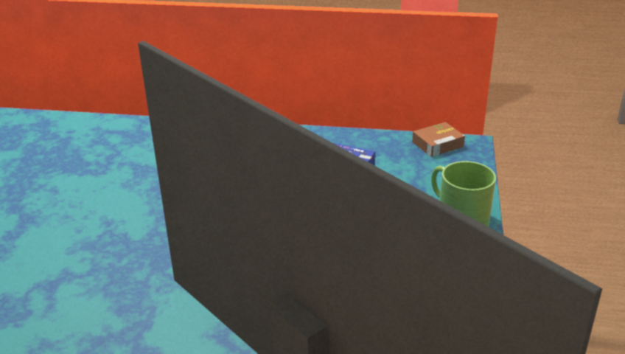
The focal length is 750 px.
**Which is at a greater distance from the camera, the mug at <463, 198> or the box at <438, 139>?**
The more distant is the box.

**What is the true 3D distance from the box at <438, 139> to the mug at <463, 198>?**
Estimated: 0.9 feet.

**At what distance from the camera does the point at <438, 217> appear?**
1.8 feet or so.

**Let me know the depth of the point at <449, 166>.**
That's 4.3 feet.

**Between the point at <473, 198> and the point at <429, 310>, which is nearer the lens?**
The point at <429, 310> is closer to the camera.

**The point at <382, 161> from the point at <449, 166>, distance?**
About 0.7 feet apart.

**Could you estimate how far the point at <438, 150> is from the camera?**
It's roughly 5.0 feet from the lens.

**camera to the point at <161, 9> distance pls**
Roughly 6.1 feet.

